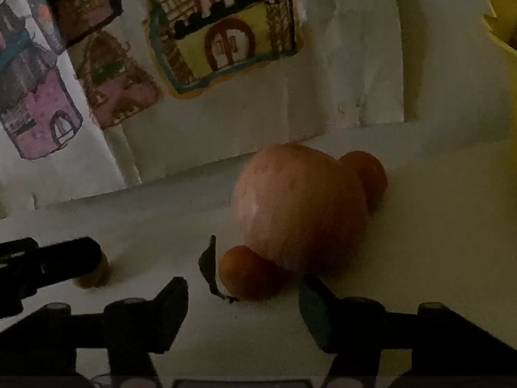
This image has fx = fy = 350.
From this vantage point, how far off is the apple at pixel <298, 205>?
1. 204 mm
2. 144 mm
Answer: 2
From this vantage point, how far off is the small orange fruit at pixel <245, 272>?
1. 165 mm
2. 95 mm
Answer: 1
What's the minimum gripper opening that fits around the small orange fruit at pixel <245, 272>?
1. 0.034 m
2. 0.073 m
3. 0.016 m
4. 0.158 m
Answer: 1
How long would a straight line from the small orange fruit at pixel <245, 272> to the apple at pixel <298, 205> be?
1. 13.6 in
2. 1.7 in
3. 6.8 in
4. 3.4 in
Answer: 2
